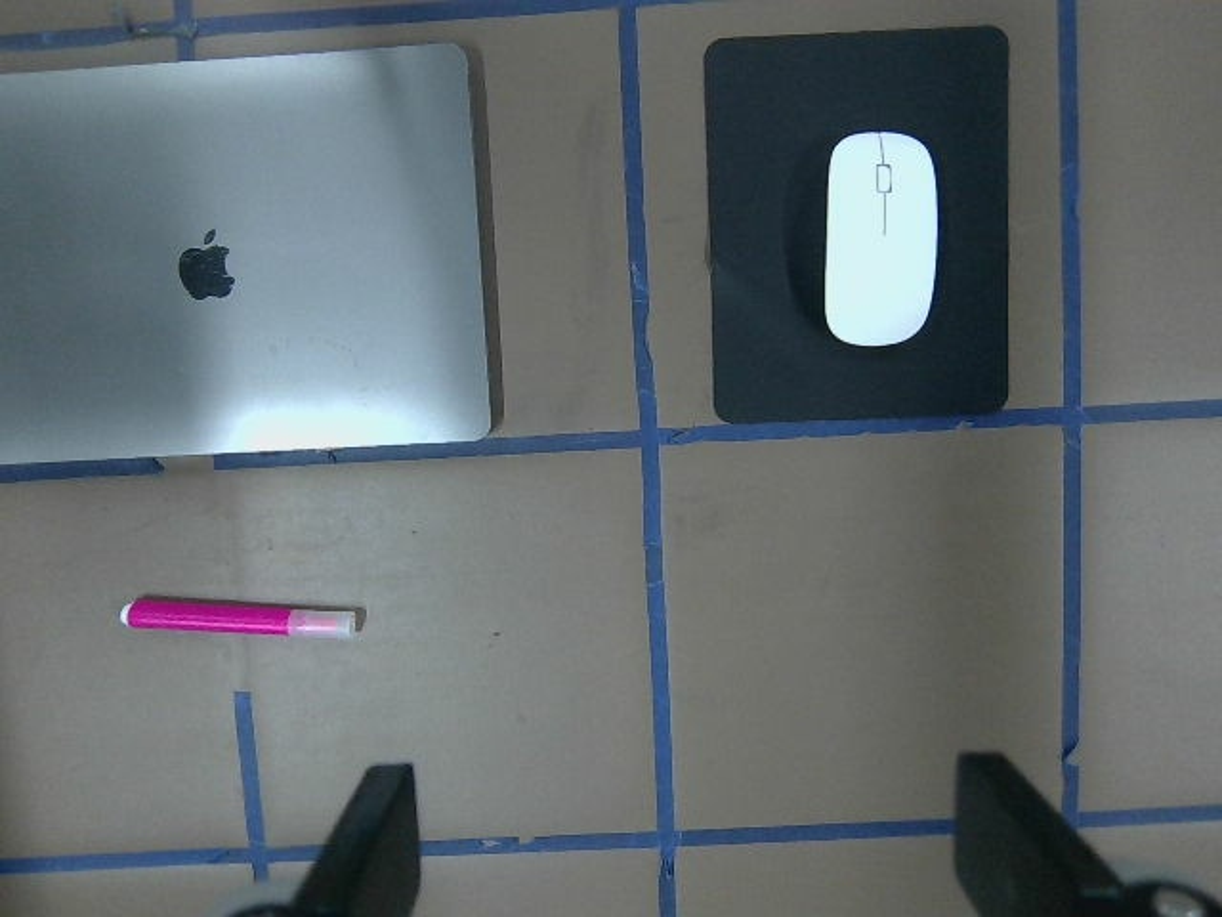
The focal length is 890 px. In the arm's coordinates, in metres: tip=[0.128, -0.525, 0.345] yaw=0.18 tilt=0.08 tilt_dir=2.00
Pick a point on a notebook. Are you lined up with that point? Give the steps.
Notebook: pixel (342, 190)
Spot straight below the gripper: (650, 535)
Error right in the picture ≈ -0.165 m
Error up in the picture ≈ 0.197 m
Picture right, in the arm's axes = (cos(yaw), sin(yaw)) = (cos(0.18), sin(0.18)) = (0.984, 0.179)
Picture up, in the arm's axes = (-sin(yaw), cos(yaw)) = (-0.179, 0.984)
Move = error right × picture right + error up × picture up = -0.165 × (0.984, 0.179) + 0.197 × (-0.179, 0.984) = (-0.198, 0.164) m
Target = tip + move = (0.128, -0.525) + (-0.198, 0.164) = (-0.070, -0.361) m
Distance to move = √((-0.198)² + 0.164²) = 0.257 m
Lined up (within 0.02 m)? 0.257 ≥ 0.02, so no
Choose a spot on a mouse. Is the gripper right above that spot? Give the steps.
Mouse: pixel (879, 237)
Spot straight below the gripper: (650, 535)
Error right in the picture ≈ 0.124 m
Error up in the picture ≈ 0.159 m
Picture right, in the arm's axes = (cos(yaw), sin(yaw)) = (cos(0.18), sin(0.18)) = (0.984, 0.179)
Picture up, in the arm's axes = (-sin(yaw), cos(yaw)) = (-0.179, 0.984)
Move = error right × picture right + error up × picture up = 0.124 × (0.984, 0.179) + 0.159 × (-0.179, 0.984) = (0.094, 0.179) m
Target = tip + move = (0.128, -0.525) + (0.094, 0.179) = (0.222, -0.346) m
Distance to move = √(0.094² + 0.179²) = 0.202 m
Lined up (within 0.02 m)? 0.202 ≥ 0.02, so no
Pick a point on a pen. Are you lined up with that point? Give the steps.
Pen: pixel (241, 621)
Spot straight below the gripper: (650, 535)
Error right in the picture ≈ -0.238 m
Error up in the picture ≈ -0.044 m
Picture right, in the arm's axes = (cos(yaw), sin(yaw)) = (cos(0.18), sin(0.18)) = (0.984, 0.179)
Picture up, in the arm's axes = (-sin(yaw), cos(yaw)) = (-0.179, 0.984)
Move = error right × picture right + error up × picture up = -0.238 × (0.984, 0.179) + (-0.044) × (-0.179, 0.984) = (-0.226, -0.086) m
Target = tip + move = (0.128, -0.525) + (-0.226, -0.086) = (-0.098, -0.611) m
Distance to move = √((-0.226)² + (-0.086)²) = 0.242 m
Lined up (within 0.02 m)? 0.242 ≥ 0.02, so no
